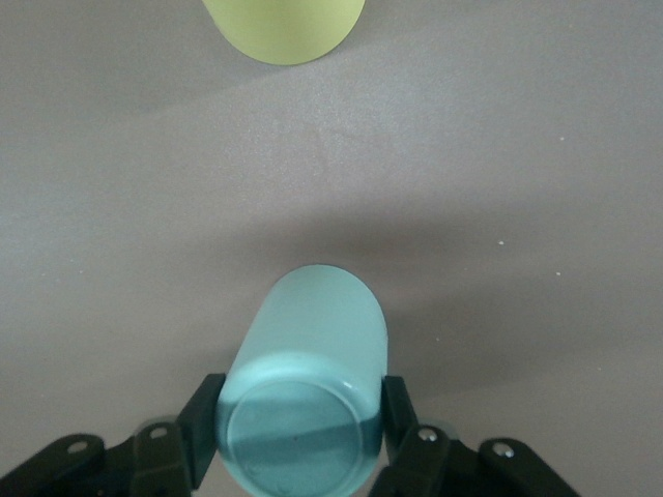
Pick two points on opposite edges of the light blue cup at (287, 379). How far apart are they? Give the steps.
True span ≈ 5.0 cm
Edge pixels: (227, 376), (380, 386)
Span in pixels = √((380 - 227)² + (386 - 376)²) = 153 px
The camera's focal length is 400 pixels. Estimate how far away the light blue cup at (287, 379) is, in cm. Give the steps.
Distance from the camera = focal length · true span / span in pixels = 400 · 5.0 / 153 = 13.1 cm
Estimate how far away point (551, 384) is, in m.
0.203
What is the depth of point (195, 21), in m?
0.187
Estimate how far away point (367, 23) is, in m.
0.182
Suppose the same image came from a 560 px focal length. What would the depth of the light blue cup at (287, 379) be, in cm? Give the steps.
Distance from the camera = focal length · true span / span in pixels = 560 · 5.0 / 153 = 18.3 cm
